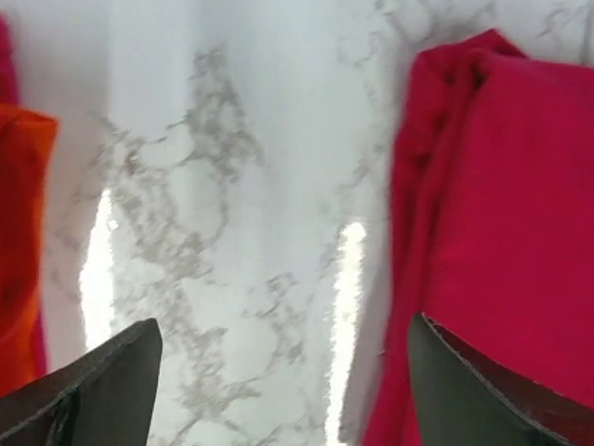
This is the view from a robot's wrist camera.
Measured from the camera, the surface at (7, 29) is 20cm away.
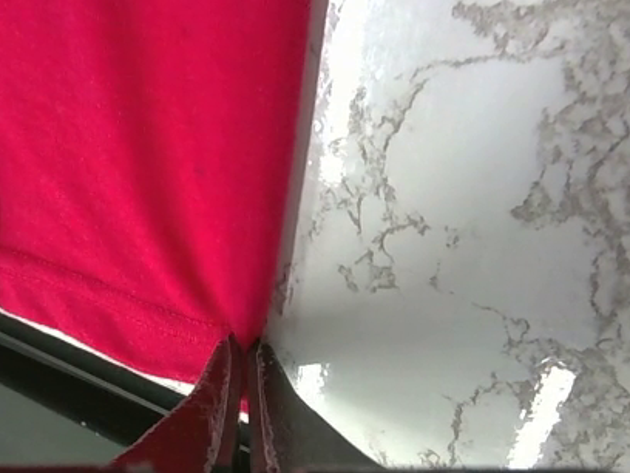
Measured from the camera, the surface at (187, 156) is 13cm away.
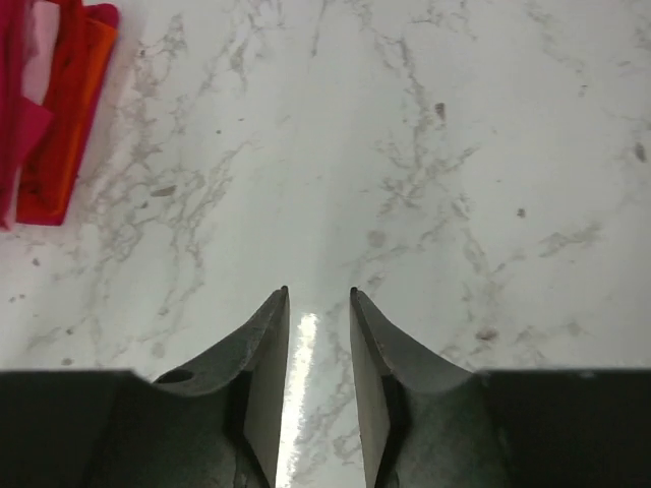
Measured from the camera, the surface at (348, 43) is 33cm away.
